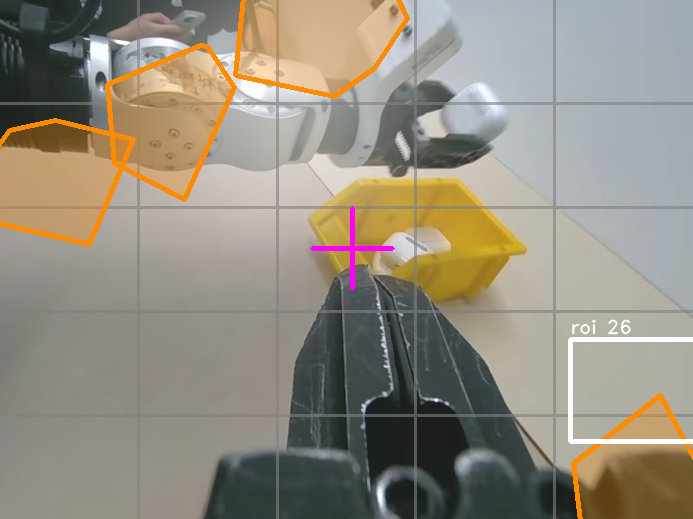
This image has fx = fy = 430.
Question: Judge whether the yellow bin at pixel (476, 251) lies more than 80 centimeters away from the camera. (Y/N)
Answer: N

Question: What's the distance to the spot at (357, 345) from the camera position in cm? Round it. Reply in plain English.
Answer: Roughly 6 centimeters.

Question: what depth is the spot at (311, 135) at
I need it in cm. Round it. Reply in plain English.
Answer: 27 centimeters from the camera.

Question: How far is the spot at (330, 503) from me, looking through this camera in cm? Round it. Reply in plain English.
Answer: I'd estimate 4 centimeters.

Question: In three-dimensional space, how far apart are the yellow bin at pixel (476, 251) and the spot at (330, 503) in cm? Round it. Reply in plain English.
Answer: Roughly 36 centimeters.

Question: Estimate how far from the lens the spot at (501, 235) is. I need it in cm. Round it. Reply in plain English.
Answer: Maybe 42 centimeters.

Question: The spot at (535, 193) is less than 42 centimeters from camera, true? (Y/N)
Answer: N

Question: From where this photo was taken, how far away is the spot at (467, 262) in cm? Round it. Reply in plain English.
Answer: About 38 centimeters from the camera.

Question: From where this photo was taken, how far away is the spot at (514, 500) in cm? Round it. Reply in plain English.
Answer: It's about 5 centimeters away.

